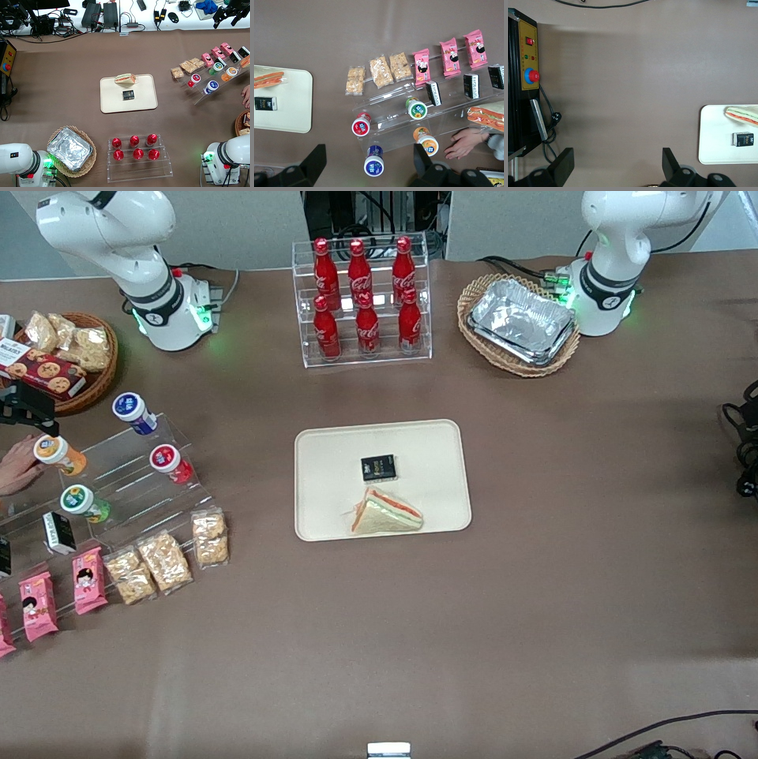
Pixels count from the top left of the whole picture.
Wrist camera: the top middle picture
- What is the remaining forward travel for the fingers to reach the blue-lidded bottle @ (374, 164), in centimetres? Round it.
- Roughly 23 centimetres ahead of the tips.
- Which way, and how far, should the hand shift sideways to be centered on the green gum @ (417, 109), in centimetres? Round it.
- 12 centimetres to the right, more or less.
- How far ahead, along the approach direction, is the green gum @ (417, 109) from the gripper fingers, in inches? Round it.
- 12 inches from the fingertips.
